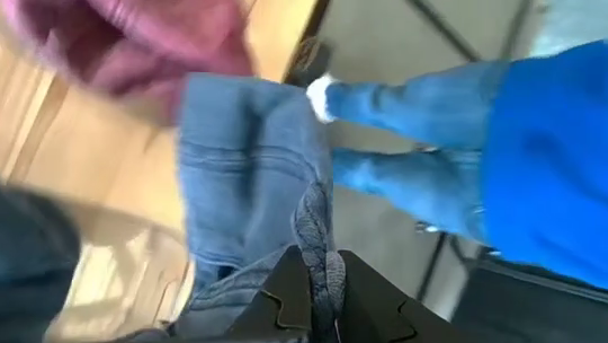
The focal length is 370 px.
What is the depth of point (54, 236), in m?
0.263
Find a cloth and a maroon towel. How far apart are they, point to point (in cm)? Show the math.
Cloth: pixel (8, 238), depth ≈ 22.9 cm
Maroon towel: pixel (125, 45), depth ≈ 26.7 cm
Difference in the image plane ≈ 15.0 cm
Depth difference = 26.7 − 22.9 = 3.8 cm
Distance = √(difference in the image plane² + depth difference²) = √(15.0² + 3.8²) = 15.5 cm
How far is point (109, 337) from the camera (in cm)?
42.2
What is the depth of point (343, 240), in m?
1.677
